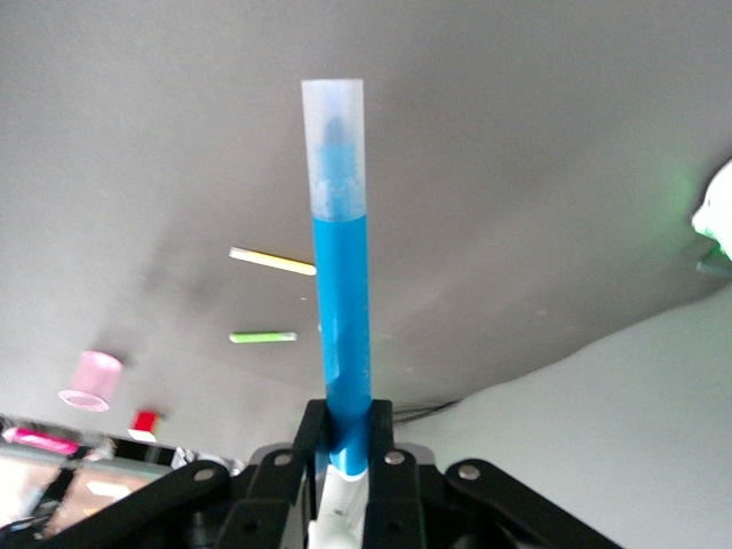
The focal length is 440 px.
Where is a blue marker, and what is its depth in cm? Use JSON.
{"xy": [332, 102], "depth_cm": 11.3}
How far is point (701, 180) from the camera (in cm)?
54.4
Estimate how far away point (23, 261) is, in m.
0.724
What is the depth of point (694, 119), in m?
0.480
